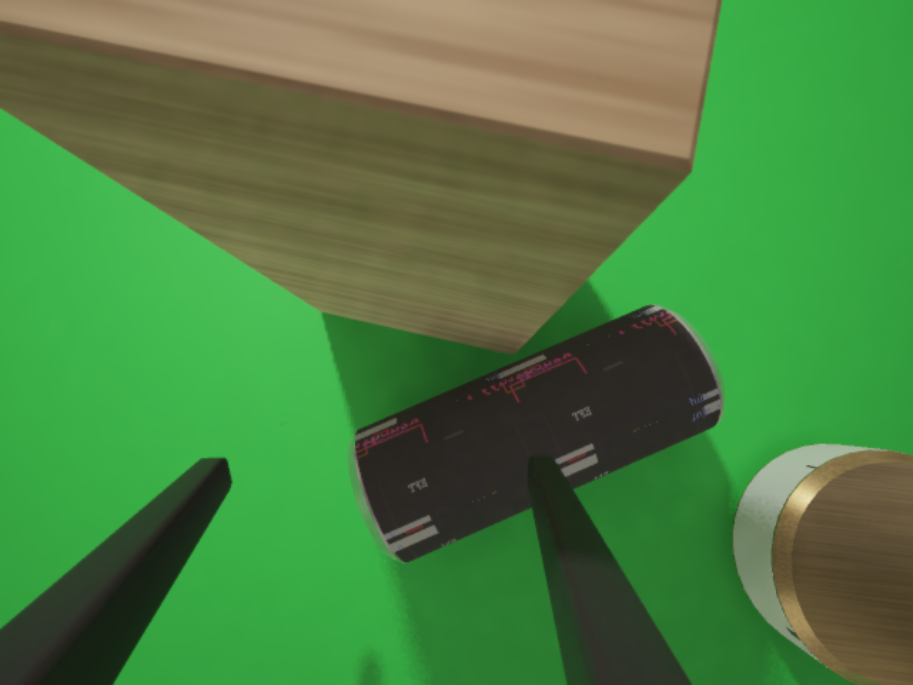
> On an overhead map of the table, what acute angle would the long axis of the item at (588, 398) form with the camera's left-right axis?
23°
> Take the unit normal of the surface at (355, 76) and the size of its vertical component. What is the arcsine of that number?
90°
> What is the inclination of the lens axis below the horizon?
83°
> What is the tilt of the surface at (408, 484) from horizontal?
4°
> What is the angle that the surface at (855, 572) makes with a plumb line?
90°
